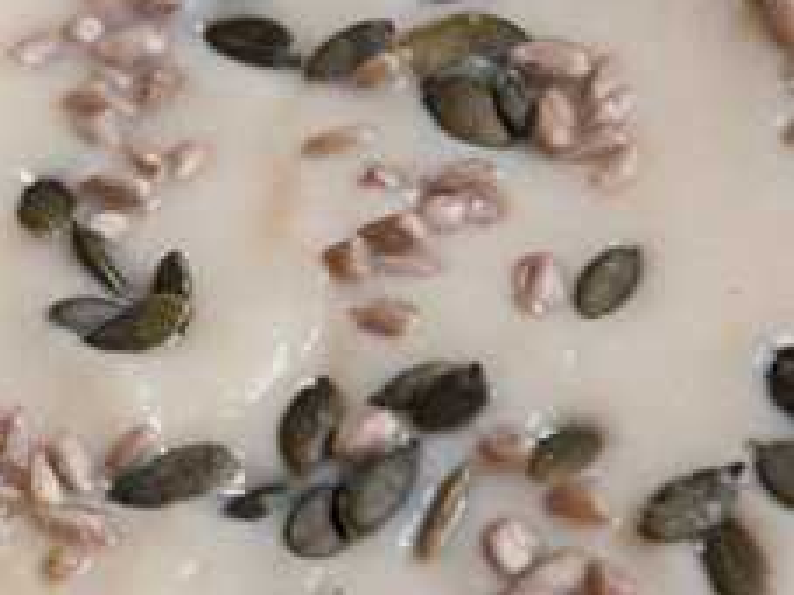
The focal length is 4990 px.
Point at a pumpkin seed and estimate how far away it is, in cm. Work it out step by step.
Position in the image: (176, 477)
Edges: (110, 495), (236, 460)
Size in the image = √((236 - 110)² + (495 - 460)²) = 131 px
Physical size ≈ 1.2 cm
Depth = focal length × physical size / size in the image = 4990 × 1.2 / 131 = 45.7 cm
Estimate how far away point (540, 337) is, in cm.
48.1
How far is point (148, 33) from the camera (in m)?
0.512
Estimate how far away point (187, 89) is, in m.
0.508
